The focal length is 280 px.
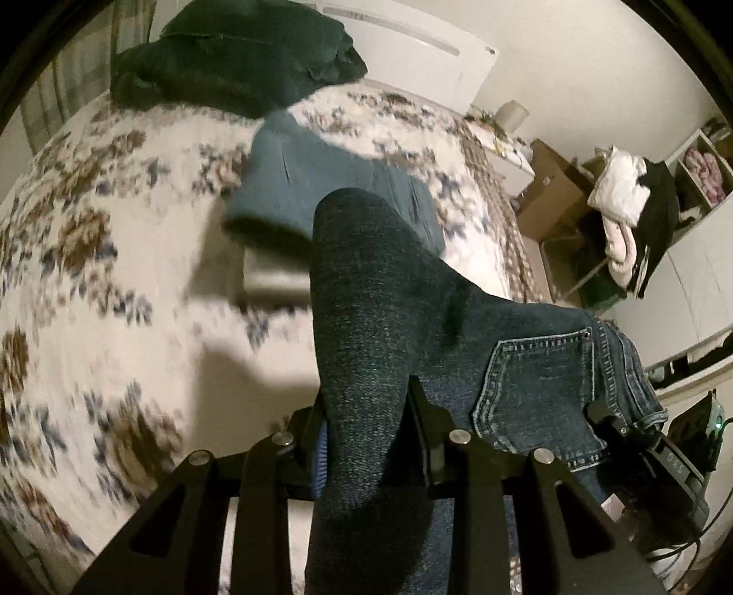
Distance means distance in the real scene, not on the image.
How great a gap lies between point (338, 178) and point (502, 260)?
529 mm

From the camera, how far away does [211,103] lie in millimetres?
562

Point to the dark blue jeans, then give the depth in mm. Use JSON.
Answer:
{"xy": [390, 321], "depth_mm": 128}

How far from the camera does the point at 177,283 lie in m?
0.381

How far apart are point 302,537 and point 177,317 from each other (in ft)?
1.258

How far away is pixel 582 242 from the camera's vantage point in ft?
4.869

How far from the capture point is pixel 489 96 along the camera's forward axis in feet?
3.841

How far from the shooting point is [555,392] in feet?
0.560

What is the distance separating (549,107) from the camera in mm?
1132

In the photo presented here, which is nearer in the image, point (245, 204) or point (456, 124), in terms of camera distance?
point (245, 204)

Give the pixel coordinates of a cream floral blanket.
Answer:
[92,275]

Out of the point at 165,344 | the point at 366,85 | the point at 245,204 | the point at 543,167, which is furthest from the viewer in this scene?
the point at 543,167

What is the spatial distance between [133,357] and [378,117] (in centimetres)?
99.7

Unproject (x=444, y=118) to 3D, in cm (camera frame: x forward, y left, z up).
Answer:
(103.6, -35.1, 86.8)

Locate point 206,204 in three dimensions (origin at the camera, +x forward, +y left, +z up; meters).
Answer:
(0.454, 0.315, 0.201)

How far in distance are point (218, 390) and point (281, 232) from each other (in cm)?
24.5

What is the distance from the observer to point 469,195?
2.536 feet

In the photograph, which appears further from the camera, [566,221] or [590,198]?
[566,221]

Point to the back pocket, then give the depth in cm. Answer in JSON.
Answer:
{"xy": [541, 389], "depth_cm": 17.2}

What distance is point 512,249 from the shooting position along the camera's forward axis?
2.379 feet
